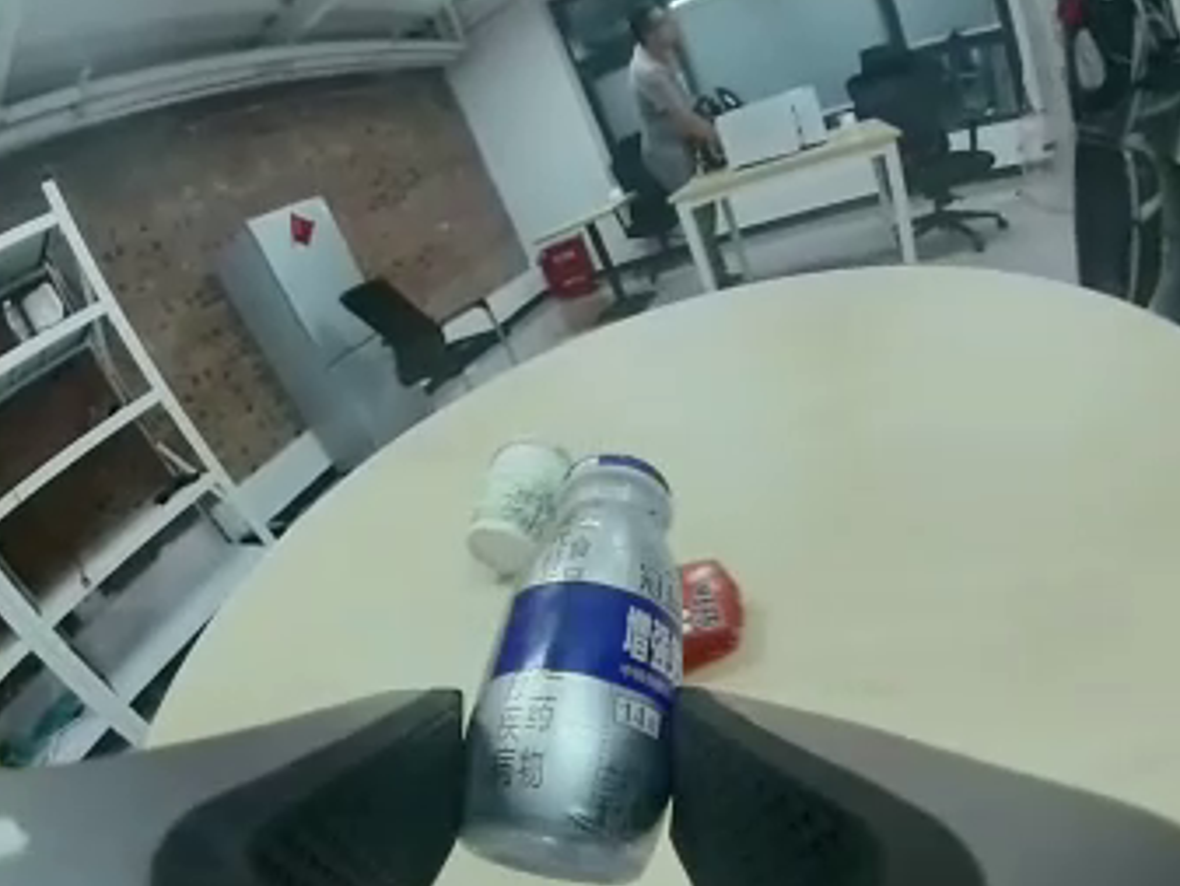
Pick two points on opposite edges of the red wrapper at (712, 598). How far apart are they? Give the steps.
Real size ~ 5.4 cm
Edges: (711, 561), (715, 659)
Size in pixels = sqrt((715 - 711)**2 + (659 - 561)**2) = 98 px
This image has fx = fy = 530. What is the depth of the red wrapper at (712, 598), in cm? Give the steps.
Depth = focal length * real size / size in pixels = 530 * 5.4 / 98 = 29.2 cm
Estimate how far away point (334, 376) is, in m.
2.777
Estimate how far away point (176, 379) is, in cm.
255.6
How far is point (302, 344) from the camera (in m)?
2.730
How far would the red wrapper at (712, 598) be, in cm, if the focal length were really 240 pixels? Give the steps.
Depth = focal length * real size / size in pixels = 240 * 5.4 / 98 = 13.2 cm
